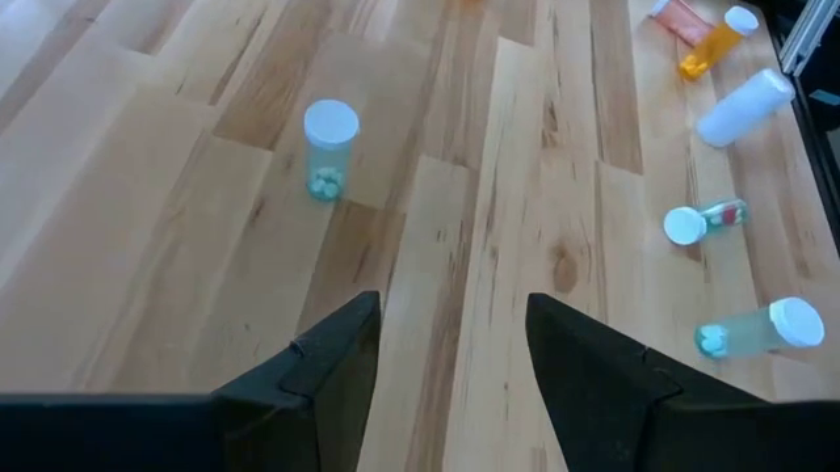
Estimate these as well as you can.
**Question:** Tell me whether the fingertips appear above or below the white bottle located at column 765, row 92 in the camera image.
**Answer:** Below.

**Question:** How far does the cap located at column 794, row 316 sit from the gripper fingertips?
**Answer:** 23.3 centimetres.

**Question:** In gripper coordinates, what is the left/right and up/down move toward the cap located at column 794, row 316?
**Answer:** 19.6 centimetres to the right and 6.5 centimetres down.

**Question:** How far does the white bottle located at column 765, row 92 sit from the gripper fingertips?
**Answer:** 36.2 centimetres.

